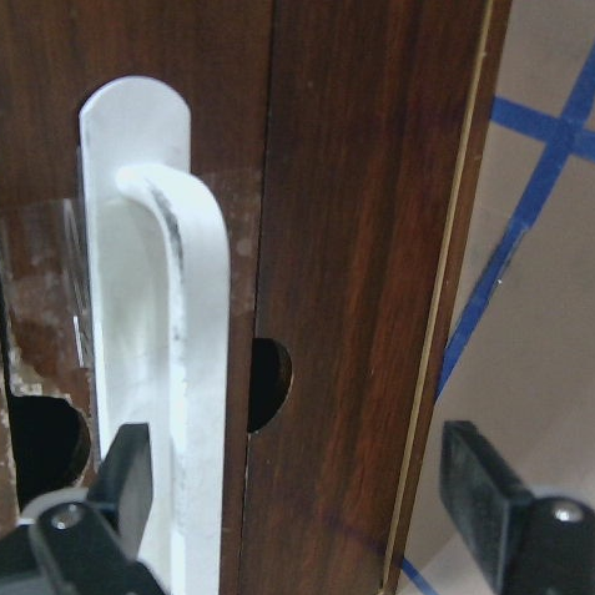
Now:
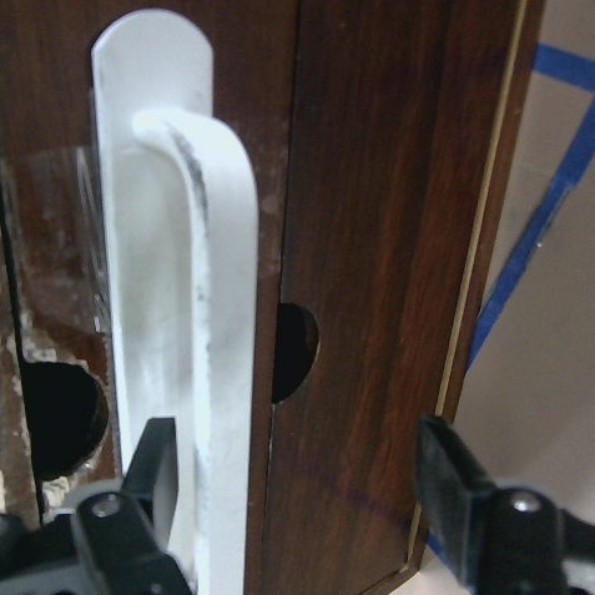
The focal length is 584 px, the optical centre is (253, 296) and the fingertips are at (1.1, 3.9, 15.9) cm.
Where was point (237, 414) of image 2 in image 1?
[211, 444]
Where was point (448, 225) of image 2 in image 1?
[414, 263]
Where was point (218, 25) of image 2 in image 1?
[195, 89]
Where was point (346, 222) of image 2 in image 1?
[316, 262]
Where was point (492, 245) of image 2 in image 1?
[456, 281]
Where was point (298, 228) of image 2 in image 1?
[271, 268]
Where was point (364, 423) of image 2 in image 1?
[337, 452]
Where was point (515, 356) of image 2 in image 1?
[481, 385]
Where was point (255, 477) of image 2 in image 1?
[231, 504]
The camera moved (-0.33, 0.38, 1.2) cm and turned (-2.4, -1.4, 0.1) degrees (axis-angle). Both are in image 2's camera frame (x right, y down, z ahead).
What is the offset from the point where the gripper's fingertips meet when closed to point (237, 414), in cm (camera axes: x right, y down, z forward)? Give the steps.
Same point in image 1: (211, 444)
Lens distortion: small
Without the rotation = (211, 444) rotated by (2.4, 1.4, -0.1) degrees = (226, 418)
Shift in x = 226 − 237 = -11 px
Pixels from centre = 226 − 253 = -27 px
Depth = (focal length × move right − pixels from centre × move ahead) ÷ shift = (584 × (-0.33) − (-27) × 1.2) ÷ (-11) = (-192.72 − (-32.4)) ÷ (-11) = -160.32 ÷ (-11) = 14.6 cm
Right of the camera = (x − centre x) × depth ÷ focal length = (237 − 253) × 14.6 ÷ 584 = -0.4 cm
Down from the camera = (y − centre y) × depth ÷ focal length = (414 − 296) × 14.6 ÷ 584 = 2.9 cm
From the fingertips = (right, down, depth) − fingertips = (-0.4, 2.9, 14.6) − (1.1, 3.9, 15.9) = (-1.5, -1.0, -1.3) cm
If I closed now, would that point be between the fingertips? maybe
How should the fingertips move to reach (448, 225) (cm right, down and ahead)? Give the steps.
Same point in image 1: (414, 263)
Lens distortion: small
Without the rotation = (414, 263) rotated by (2.4, 1.4, -0.1) degrees = (430, 238)
Shift in x = 430 − 448 = -18 px
Pixels from centre = 430 − 253 = 177 px
Depth = (focal length × move right − pixels from centre × move ahead) ÷ shift = (584 × (-0.33) − 177 × 1.2) ÷ (-18) = (-192.72 − 212.4) ÷ (-18) = -405.12 ÷ (-18) = 22.5 cm
Right of the camera = (x − centre x) × depth ÷ focal length = (448 − 253) × 22.5 ÷ 584 = 7.5 cm
Down from the camera = (y − centre y) × depth ÷ focal length = (225 − 296) × 22.5 ÷ 584 = -2.7 cm
From the fingertips = (right, down, depth) − fingertips = (7.5, -2.7, 22.5) − (1.1, 3.9, 15.9) = (6.4, -6.6, 6.6) cm
If I closed now, would that point be between the fingertips? no
